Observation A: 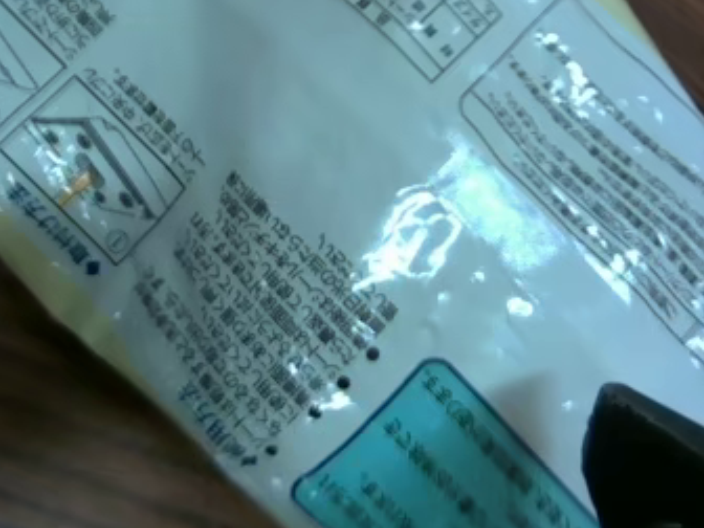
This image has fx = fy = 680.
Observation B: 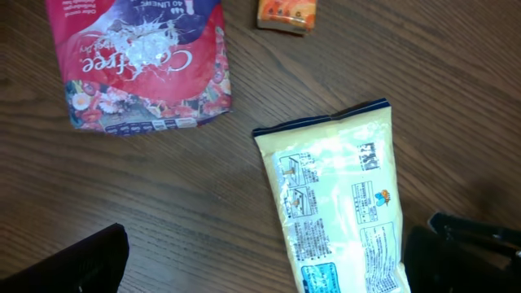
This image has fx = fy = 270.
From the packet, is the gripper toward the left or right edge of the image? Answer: left
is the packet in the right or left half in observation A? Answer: left
